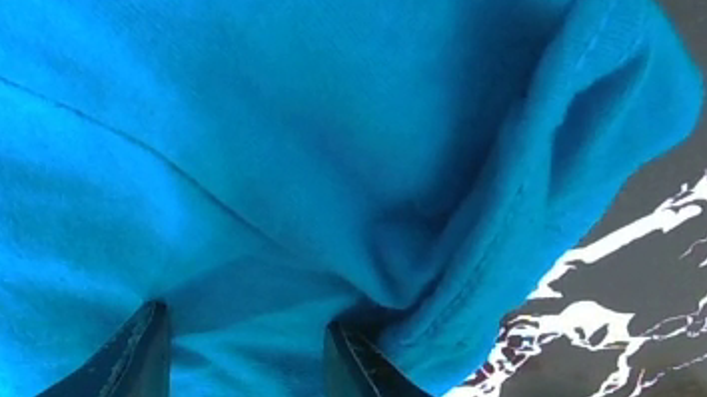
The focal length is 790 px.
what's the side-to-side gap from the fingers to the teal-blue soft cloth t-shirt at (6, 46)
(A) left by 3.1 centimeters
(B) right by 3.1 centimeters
A
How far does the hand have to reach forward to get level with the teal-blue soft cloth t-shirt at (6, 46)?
0.6 centimeters
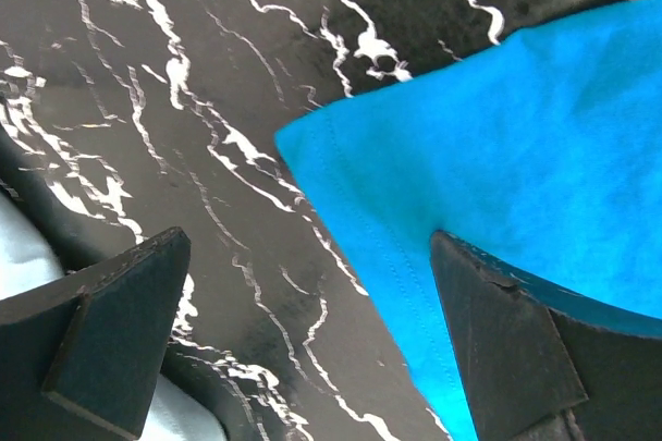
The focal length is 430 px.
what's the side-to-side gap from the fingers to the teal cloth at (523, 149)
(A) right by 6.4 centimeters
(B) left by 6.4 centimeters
A
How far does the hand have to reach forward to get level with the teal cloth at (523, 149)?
0.8 centimeters
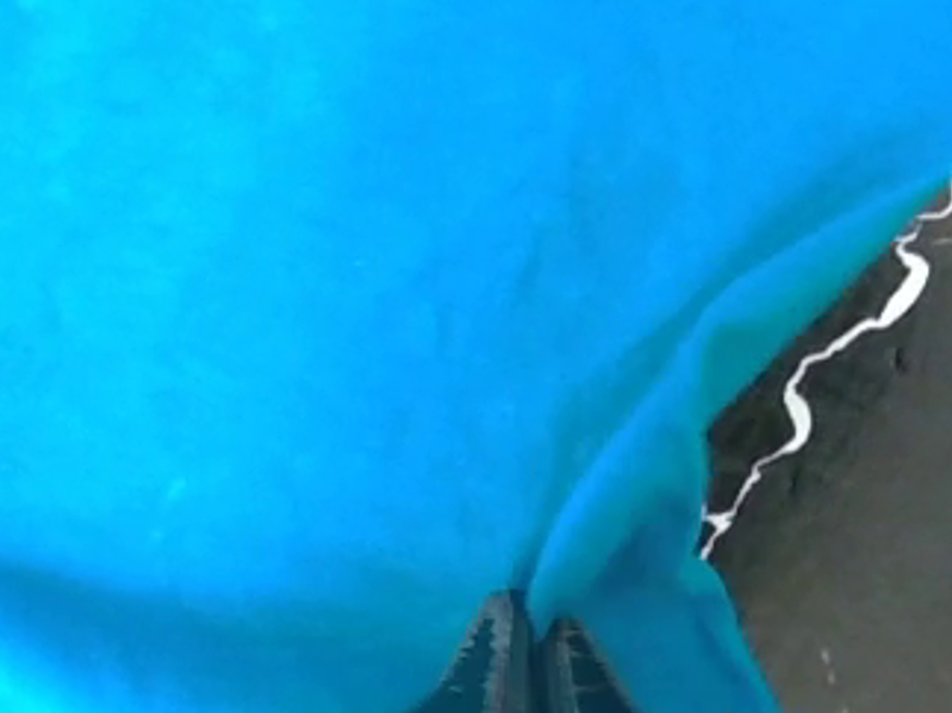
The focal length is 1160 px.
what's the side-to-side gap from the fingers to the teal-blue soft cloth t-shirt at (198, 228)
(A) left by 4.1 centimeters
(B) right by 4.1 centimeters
A
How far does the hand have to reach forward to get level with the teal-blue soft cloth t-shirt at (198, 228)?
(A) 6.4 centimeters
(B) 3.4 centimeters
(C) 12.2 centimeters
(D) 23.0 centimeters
B
